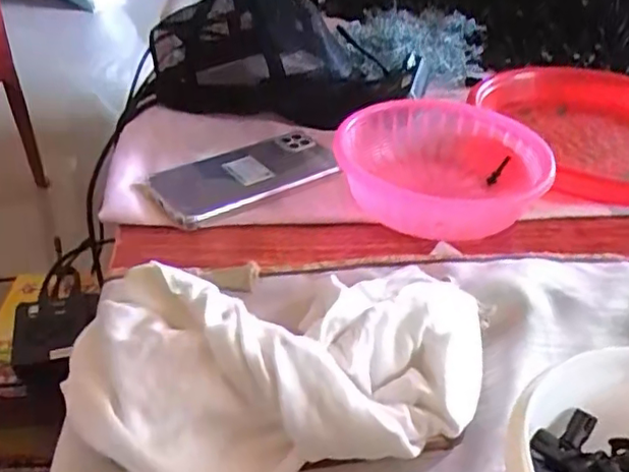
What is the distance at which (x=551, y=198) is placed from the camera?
1.790 feet

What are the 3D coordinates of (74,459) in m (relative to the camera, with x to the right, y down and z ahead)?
(-0.122, 0.114, 0.321)

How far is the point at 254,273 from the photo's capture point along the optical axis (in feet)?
1.449

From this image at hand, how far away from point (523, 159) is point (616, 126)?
7.77 inches

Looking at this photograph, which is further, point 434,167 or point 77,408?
point 434,167

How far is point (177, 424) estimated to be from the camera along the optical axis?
30.0 cm

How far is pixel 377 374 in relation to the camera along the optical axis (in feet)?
1.030

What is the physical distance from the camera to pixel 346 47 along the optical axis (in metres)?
0.742

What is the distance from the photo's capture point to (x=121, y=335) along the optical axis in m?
0.329

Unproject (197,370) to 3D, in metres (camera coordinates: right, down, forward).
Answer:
(-0.057, 0.066, 0.308)

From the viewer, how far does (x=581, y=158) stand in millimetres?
601

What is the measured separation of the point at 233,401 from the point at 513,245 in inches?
11.18

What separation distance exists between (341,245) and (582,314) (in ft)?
0.612

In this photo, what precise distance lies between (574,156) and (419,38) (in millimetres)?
301

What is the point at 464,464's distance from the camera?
32.6 cm

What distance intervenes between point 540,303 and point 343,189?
0.678ft

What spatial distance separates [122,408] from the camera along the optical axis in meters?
0.297

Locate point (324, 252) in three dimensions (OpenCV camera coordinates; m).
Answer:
(0.008, 0.013, 0.490)

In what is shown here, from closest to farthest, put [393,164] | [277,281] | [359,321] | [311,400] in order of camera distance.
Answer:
[311,400] → [359,321] → [277,281] → [393,164]

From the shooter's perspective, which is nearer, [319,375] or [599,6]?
[319,375]

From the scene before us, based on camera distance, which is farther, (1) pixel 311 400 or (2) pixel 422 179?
(2) pixel 422 179

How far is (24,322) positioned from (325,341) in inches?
20.79

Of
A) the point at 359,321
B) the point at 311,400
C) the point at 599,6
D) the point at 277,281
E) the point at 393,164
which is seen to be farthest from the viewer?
the point at 599,6
